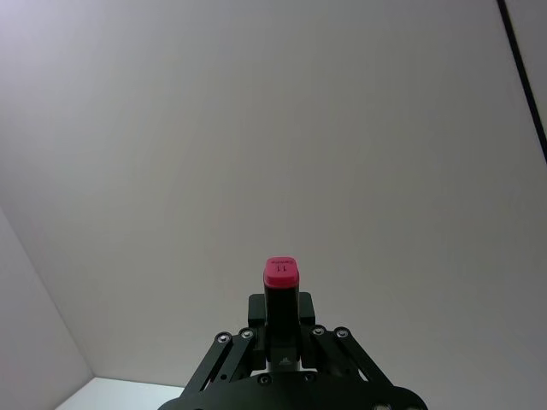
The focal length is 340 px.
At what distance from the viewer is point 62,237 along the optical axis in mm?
683

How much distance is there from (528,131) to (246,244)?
301 mm

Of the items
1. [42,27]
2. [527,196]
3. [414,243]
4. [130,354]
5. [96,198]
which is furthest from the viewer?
[130,354]

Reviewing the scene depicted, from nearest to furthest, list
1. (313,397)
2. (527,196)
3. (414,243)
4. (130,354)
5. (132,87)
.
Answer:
(313,397), (527,196), (414,243), (132,87), (130,354)

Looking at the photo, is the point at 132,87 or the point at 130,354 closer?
the point at 132,87

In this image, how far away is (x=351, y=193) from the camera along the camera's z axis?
323 mm

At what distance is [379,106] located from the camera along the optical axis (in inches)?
11.08

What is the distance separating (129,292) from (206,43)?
1.539 ft

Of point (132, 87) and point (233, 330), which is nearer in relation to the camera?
point (132, 87)

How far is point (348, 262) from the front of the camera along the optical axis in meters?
0.353

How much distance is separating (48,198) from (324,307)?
57.8 centimetres

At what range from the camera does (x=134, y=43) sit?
398 mm

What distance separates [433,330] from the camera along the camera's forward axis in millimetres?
329

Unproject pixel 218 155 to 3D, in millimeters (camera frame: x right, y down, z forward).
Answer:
(-61, -59, 394)

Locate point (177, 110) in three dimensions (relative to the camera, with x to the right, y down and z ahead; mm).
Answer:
(-111, -113, 401)

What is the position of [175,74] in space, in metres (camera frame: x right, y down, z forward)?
(-0.109, -0.149, 0.383)

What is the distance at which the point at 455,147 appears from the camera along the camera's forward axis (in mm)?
262

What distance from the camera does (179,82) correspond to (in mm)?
384

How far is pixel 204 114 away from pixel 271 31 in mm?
120

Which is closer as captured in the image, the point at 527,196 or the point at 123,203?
the point at 527,196

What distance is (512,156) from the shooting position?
0.244 meters

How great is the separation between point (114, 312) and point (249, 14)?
2.042 feet

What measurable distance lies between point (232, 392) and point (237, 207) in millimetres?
312
